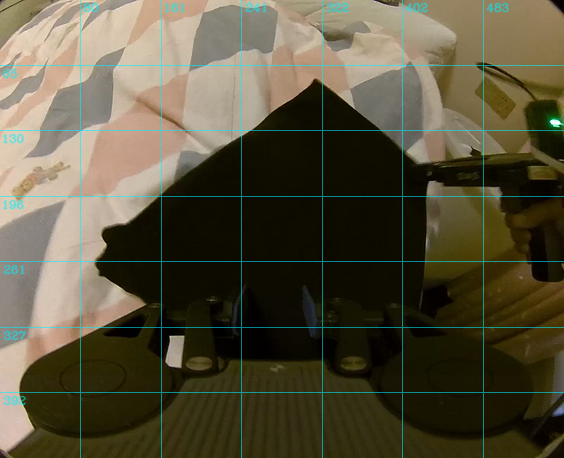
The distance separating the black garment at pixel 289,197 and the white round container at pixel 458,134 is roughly 65.1 centimetres.
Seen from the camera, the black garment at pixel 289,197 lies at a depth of 19.6 centimetres.
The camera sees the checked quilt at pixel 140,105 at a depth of 27.1 centimetres.
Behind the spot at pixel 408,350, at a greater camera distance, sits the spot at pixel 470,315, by 54.9 centimetres.
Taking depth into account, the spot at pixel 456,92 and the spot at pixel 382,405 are 108.6 centimetres apart.
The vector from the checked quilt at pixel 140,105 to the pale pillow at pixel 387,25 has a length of 69.7 centimetres.
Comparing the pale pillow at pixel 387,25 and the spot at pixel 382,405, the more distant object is the pale pillow at pixel 387,25.
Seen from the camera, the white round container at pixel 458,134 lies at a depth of 56.0 centimetres.
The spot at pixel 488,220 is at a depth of 49.4 centimetres.
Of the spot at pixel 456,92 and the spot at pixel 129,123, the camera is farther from the spot at pixel 456,92.
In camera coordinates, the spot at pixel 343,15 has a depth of 53.2 centimetres.
